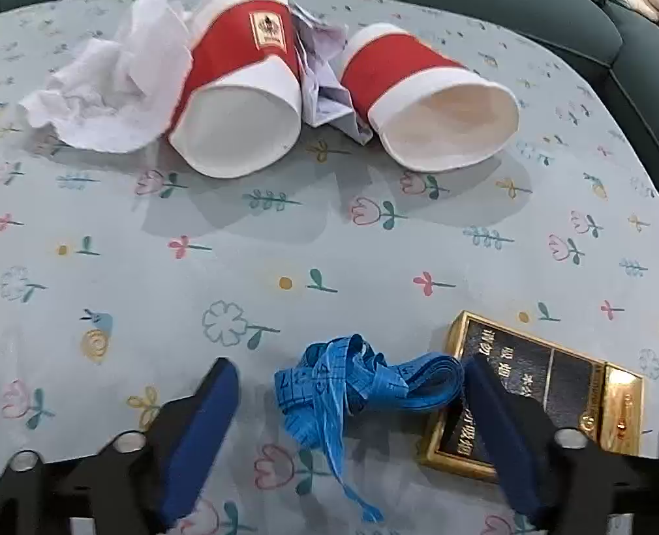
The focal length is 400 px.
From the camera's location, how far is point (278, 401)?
0.388 feet

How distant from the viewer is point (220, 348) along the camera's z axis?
134mm

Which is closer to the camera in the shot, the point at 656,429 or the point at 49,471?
the point at 49,471

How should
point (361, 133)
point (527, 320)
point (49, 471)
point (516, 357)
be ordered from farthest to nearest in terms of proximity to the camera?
point (361, 133) > point (527, 320) > point (516, 357) > point (49, 471)

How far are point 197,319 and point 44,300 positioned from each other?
68 millimetres

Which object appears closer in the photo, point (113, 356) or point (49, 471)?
point (49, 471)

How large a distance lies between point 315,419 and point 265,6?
17.0 centimetres

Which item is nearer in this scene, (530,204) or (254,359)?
(254,359)

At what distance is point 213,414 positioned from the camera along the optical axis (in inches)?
3.80

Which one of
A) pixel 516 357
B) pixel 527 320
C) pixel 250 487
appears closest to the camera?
pixel 250 487

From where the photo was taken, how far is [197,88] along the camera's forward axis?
0.460 ft

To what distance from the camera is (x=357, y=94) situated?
7.13 inches

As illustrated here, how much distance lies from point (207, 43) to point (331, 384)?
5.82 inches

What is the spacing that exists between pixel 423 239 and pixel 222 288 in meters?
0.085

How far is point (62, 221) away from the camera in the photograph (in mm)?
151

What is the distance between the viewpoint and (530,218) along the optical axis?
7.22 inches

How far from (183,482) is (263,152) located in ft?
0.433

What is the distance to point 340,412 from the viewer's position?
0.108 meters

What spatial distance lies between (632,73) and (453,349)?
2.883 feet

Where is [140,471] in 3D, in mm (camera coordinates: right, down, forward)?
(-40, 42, 69)

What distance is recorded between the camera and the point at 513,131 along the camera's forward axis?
19.1 centimetres

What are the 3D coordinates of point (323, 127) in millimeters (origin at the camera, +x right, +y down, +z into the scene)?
(-4, -72, 197)

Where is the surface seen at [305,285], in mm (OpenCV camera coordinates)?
(-9, 7, 150)
